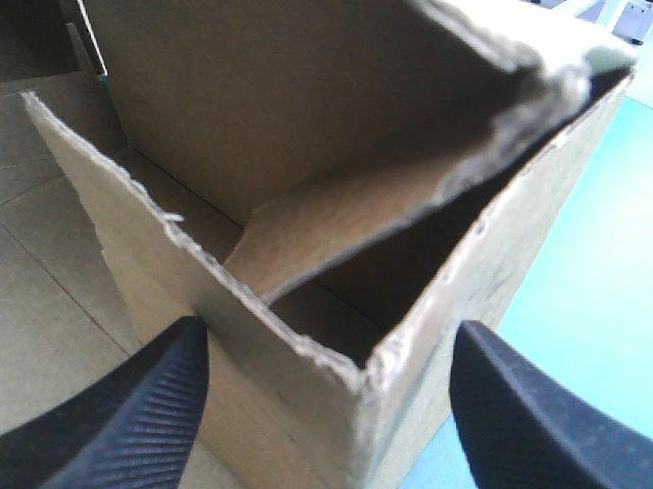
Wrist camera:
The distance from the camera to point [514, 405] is 8.7 centimetres.
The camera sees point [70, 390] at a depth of 25.3 centimetres.
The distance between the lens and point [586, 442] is 7.2 centimetres.
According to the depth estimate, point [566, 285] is 33.0 centimetres from the camera.
